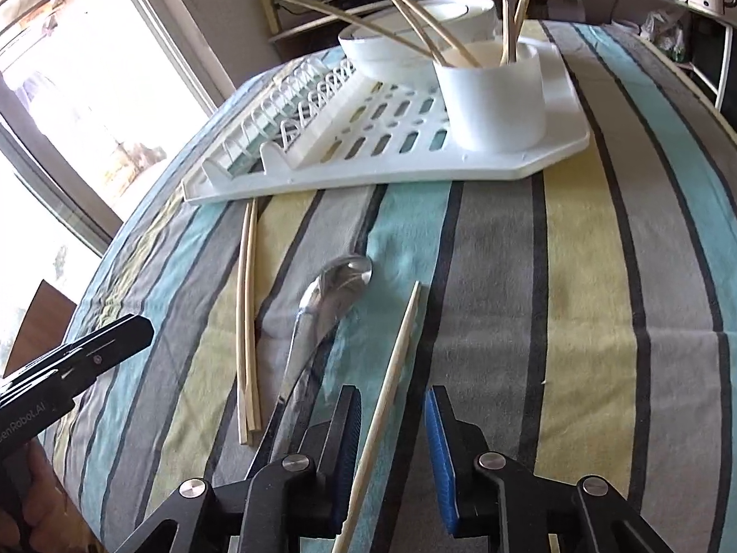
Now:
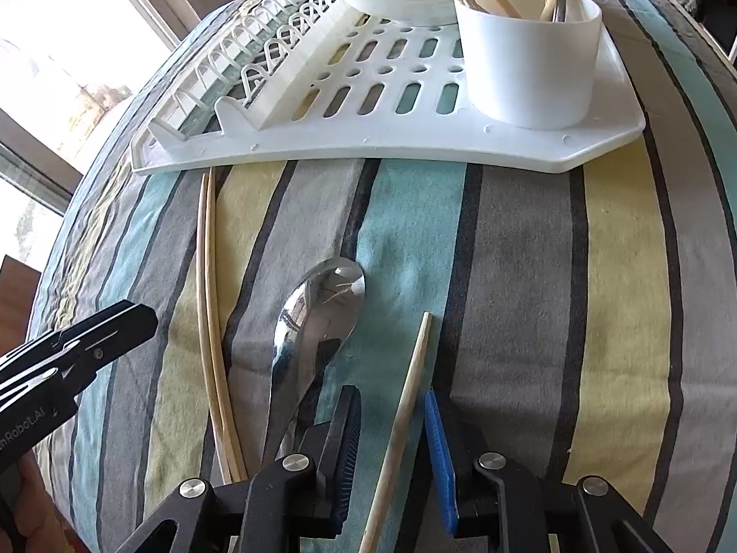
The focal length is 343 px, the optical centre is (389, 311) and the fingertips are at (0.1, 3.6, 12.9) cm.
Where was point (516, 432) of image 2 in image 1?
[493, 367]
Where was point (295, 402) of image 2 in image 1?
[311, 355]
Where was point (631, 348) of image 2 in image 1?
[592, 300]
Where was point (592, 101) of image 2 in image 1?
[547, 126]
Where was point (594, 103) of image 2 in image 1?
[549, 128]
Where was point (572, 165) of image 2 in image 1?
[529, 172]
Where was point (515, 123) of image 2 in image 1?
[485, 150]
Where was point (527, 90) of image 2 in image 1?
[489, 122]
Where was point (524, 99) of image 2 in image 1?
[489, 129]
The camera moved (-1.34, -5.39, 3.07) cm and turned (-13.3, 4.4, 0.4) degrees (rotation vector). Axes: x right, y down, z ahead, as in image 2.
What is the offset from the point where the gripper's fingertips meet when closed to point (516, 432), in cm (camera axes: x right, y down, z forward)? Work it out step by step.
Match in image 1: (493, 367)
Lens distortion: large, but it has little effect on this depth
Without the rotation = (493, 367) rotated by (13.3, -4.4, -0.4) degrees = (464, 286)
Disparity in y = 286 - 432 = -146 px
Pixels from centre = 286 - 311 = -25 px
Depth = (focal length · move down - pixels from centre · move ahead) / disparity = (343 · (-5.39) - (-25) · 3.07) / (-146) = (-1848.77 - (-76.75)) / (-146) = -1772.02 / (-146) = 12.1 cm
Right of the camera ≈ 4.9 cm
Down from the camera ≈ 4.7 cm
From the fingertips = (right, down, depth) - fingertips = (4.9, 4.7, 12.1) - (0.1, 3.6, 12.9) = (4.8, 1.1, -0.8) cm
Would closing now pinch that exact spot? maybe
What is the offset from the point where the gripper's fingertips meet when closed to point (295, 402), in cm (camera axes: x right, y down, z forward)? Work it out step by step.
Match in image 1: (311, 355)
Lens distortion: small
Without the rotation = (311, 355) rotated by (13.3, -4.4, -0.4) degrees = (283, 276)
Disparity in y = 276 - 402 = -126 px
Pixels from centre = 276 - 311 = -35 px
Depth = (focal length · move down - pixels from centre · move ahead) / disparity = (343 · (-5.39) - (-35) · 3.07) / (-126) = (-1848.77 - (-107.45)) / (-126) = -1741.32 / (-126) = 13.8 cm
Right of the camera ≈ -4.0 cm
Down from the camera ≈ 3.8 cm
From the fingertips = (right, down, depth) - fingertips = (-4.0, 3.8, 13.8) - (0.1, 3.6, 12.9) = (-4.1, 0.2, 0.9) cm
Would closing now pinch that exact spot? maybe
